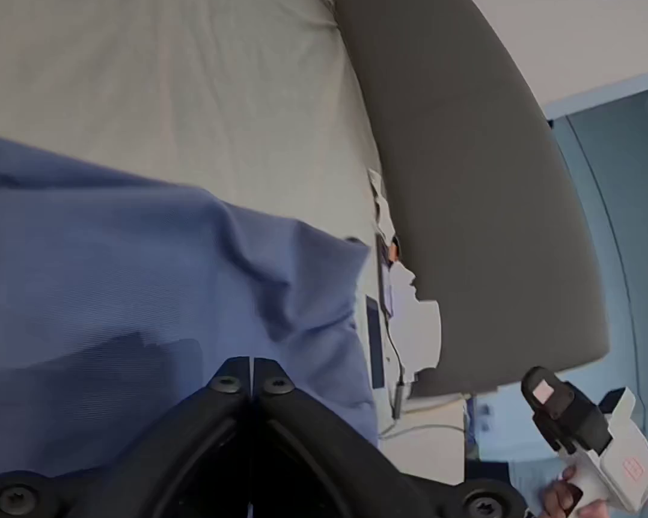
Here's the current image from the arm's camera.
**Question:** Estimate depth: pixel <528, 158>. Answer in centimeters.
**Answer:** 76.2 centimeters

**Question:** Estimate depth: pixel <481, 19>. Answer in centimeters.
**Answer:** 88.2 centimeters

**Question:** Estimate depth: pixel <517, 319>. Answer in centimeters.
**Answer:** 71.4 centimeters

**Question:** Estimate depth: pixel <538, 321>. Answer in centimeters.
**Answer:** 69.3 centimeters

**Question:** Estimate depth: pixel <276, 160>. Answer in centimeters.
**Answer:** 34.0 centimeters

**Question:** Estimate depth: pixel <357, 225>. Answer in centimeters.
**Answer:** 59.3 centimeters

